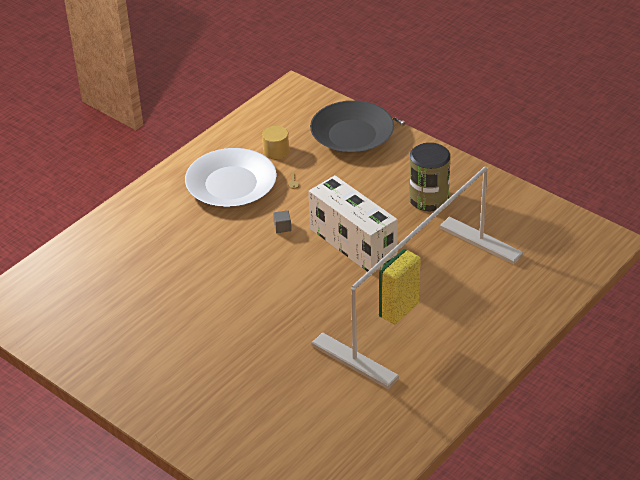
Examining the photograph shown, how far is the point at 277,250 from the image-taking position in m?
2.548

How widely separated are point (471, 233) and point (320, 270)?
28.3 centimetres

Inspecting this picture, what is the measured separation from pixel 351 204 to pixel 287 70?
1.843 metres

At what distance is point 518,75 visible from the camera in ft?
13.847

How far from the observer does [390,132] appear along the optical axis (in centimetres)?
275.5

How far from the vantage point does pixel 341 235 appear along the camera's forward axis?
2509 millimetres

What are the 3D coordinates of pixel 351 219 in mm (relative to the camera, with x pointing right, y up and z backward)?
(55, 36, -2464)

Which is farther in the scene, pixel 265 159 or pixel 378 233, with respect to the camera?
pixel 265 159

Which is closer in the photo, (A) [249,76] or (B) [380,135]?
(B) [380,135]

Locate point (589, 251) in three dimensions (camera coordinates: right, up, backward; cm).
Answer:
(48.1, -2.1, -252.2)

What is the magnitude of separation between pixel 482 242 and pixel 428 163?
172 millimetres

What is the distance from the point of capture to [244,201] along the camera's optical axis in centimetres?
262.7

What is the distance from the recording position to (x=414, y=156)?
100.82 inches

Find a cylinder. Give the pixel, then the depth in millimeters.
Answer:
(275, 142), 2713 millimeters

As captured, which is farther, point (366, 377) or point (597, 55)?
point (597, 55)

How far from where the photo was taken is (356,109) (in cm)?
282.8

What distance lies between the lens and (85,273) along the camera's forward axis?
99.11 inches

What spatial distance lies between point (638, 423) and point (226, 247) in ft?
3.869

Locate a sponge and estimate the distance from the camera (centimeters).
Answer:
[399,286], 227.4 centimeters
